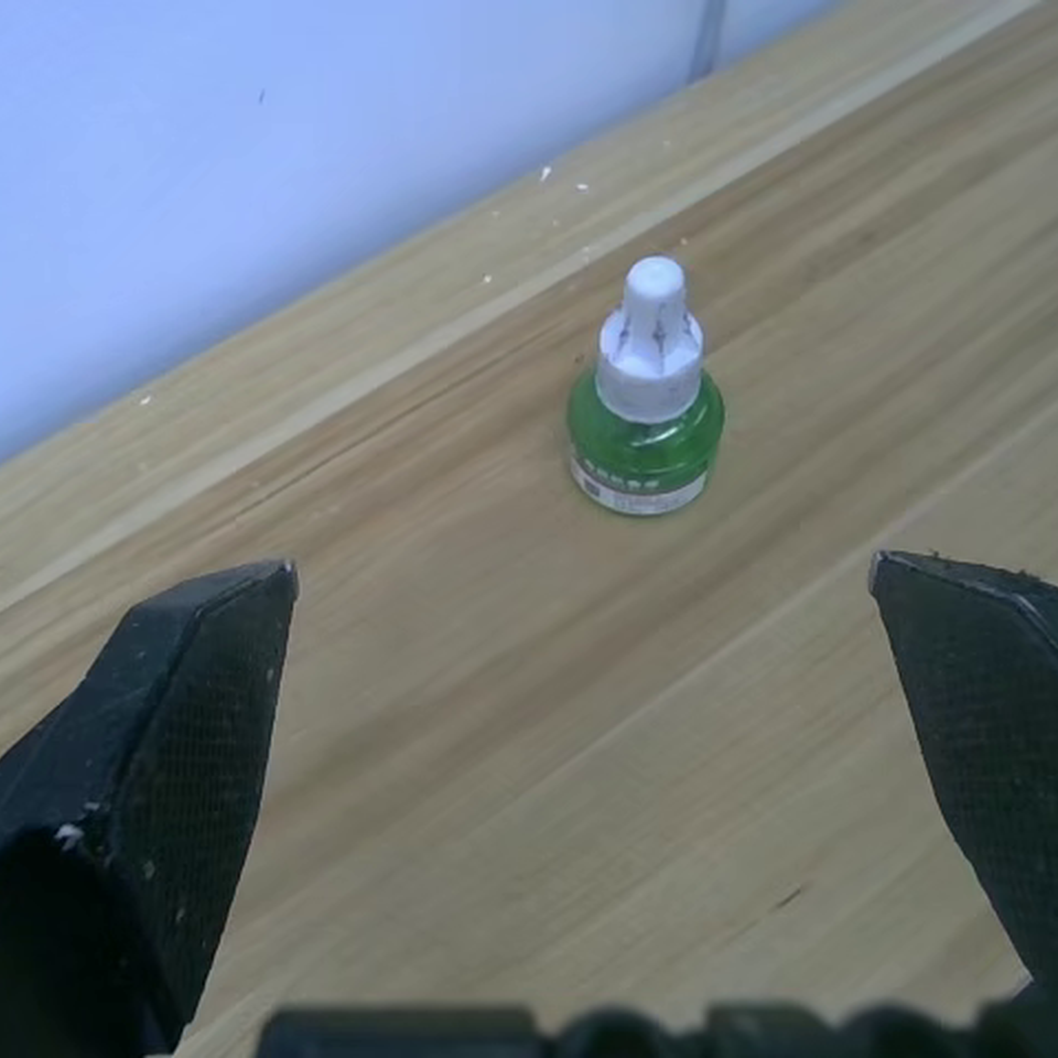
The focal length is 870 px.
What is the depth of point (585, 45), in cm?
33.4
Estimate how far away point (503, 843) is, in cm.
22.7
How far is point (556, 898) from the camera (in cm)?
21.9
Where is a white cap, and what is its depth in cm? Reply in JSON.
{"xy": [653, 340], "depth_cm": 21.4}
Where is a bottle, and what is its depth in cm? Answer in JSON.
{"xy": [646, 408], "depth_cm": 22.8}
